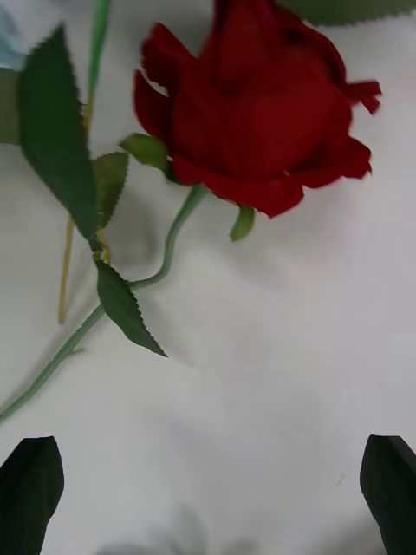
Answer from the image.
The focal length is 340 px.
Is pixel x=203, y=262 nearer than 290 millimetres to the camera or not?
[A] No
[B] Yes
[B]
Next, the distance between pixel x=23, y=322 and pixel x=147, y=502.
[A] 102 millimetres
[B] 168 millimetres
[B]
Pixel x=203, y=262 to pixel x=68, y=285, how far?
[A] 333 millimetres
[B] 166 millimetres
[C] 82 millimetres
[C]
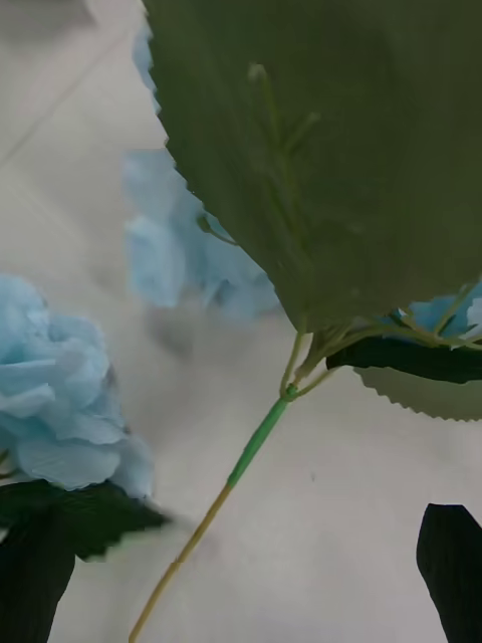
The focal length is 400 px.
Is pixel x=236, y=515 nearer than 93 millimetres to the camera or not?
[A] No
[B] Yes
[A]
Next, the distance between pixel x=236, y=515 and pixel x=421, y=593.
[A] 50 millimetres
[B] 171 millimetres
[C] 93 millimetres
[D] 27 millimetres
[C]
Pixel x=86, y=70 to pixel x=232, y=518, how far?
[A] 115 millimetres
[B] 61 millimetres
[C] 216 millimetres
[C]
